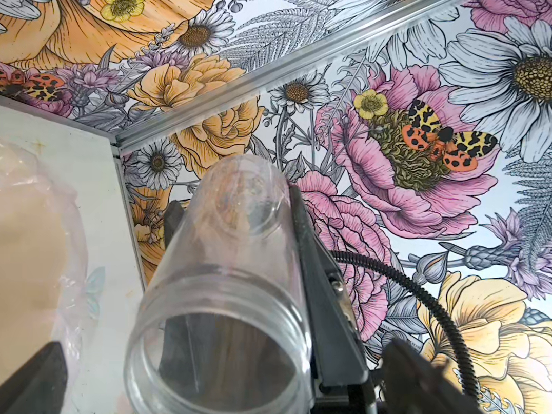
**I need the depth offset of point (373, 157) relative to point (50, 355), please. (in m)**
about 0.635 metres

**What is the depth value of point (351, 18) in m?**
about 0.677 metres

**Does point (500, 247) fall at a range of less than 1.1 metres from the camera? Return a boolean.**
true

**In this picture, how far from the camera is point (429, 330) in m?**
about 0.700 metres

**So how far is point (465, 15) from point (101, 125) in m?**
about 0.781 metres

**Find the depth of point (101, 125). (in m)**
about 0.722 metres

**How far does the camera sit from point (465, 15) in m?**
about 0.692 metres

